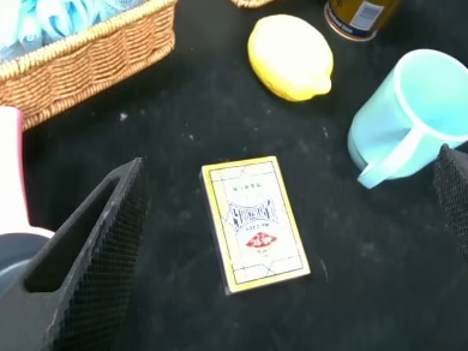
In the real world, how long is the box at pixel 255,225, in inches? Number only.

3.8

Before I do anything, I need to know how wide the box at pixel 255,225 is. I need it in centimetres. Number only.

6.1

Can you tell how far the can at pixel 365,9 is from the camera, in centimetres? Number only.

38.7

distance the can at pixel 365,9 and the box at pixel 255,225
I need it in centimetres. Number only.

25.2

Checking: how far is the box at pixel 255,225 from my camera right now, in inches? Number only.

11.4

